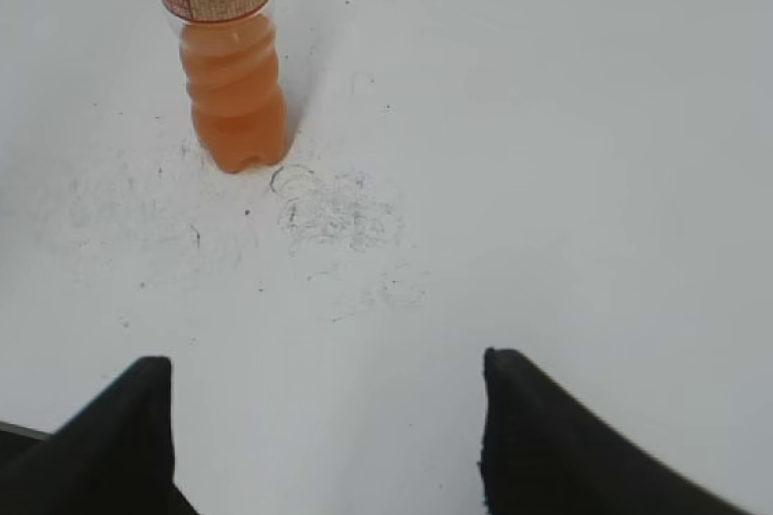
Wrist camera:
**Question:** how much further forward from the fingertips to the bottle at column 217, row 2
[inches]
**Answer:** 9.7

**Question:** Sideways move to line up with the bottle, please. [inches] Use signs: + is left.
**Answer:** 1.9

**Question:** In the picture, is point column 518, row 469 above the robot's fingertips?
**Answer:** no

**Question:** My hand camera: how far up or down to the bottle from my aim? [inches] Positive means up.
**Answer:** 2.1

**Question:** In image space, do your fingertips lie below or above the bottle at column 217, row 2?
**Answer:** below

